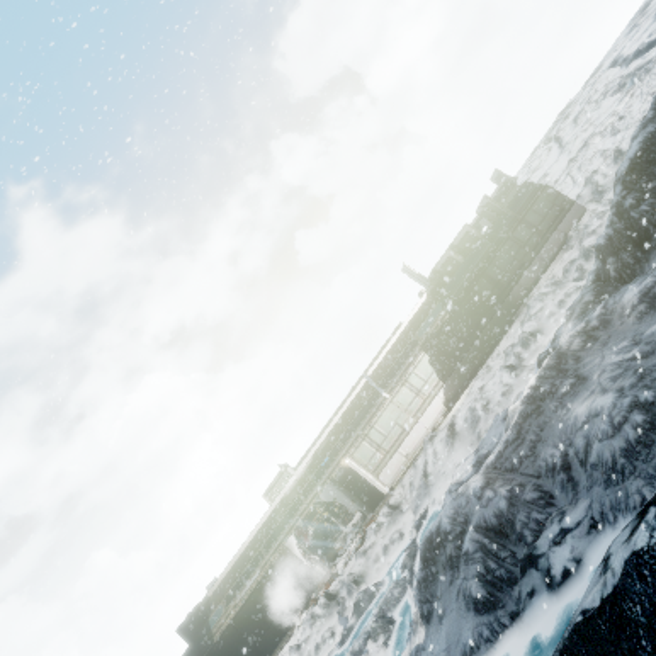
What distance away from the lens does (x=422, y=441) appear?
29364 mm

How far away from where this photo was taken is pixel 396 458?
1161 inches

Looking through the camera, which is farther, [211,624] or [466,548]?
[211,624]

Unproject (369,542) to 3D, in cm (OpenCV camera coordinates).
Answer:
(190, 965, 2601)

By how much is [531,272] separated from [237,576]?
77.6 feet

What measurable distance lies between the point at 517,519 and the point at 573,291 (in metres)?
14.6

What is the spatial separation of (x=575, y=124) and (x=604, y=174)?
65.4 feet

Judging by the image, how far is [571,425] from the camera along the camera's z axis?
12.6 metres

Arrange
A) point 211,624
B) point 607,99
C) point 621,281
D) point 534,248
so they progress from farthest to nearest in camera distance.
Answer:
point 607,99 > point 211,624 > point 534,248 > point 621,281

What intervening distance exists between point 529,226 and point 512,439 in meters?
18.3

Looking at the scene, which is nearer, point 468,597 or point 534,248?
point 468,597

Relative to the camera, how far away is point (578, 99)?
175 feet

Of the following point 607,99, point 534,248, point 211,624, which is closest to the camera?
point 534,248

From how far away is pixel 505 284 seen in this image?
2914 cm

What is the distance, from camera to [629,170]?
682 inches

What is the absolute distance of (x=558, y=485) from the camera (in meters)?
12.1

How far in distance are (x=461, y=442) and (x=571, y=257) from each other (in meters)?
10.8

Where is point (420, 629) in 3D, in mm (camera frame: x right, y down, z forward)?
(2323, 7478, 14579)

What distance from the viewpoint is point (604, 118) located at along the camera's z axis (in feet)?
132

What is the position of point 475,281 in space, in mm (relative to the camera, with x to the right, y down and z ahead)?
(7909, -2644, 29342)

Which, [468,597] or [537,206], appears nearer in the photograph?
[468,597]

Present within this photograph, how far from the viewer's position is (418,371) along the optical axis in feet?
96.9

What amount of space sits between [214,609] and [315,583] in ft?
22.9
